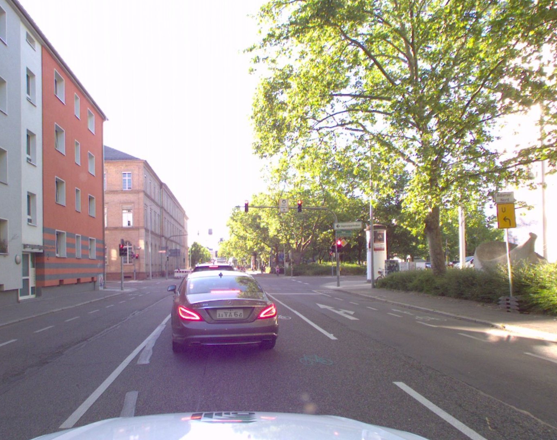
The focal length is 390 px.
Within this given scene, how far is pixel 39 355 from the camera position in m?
6.35

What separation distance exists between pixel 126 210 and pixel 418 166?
114ft

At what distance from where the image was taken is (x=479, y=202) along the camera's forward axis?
20308 millimetres

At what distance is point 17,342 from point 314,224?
48737 mm

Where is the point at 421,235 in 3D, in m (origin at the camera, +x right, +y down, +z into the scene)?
(7.31, 0.91, 22.43)

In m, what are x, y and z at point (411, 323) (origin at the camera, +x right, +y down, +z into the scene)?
(3.37, 2.71, 10.78)

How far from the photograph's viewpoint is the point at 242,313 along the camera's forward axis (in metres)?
6.15

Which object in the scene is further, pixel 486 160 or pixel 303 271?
pixel 303 271

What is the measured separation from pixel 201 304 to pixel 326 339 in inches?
122

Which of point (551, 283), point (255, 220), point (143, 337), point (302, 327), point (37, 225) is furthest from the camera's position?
point (255, 220)

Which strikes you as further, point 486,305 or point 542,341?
point 486,305

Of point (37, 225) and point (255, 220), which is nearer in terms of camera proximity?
point (37, 225)

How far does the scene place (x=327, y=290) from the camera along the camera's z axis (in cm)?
2407

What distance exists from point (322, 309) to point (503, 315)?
5054 mm

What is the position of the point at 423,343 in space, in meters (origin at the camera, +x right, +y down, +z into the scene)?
(2.71, 2.37, 7.95)

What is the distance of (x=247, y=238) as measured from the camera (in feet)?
237

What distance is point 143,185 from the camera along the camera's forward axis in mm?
44159

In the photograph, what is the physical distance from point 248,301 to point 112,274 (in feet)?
134

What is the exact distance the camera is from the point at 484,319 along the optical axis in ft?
36.9

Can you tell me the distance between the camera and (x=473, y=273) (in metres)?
15.4

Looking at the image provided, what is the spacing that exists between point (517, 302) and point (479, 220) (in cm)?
857

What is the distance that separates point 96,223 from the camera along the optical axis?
24.9 metres

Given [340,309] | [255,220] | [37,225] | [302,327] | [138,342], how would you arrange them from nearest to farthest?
[138,342] → [302,327] → [340,309] → [37,225] → [255,220]
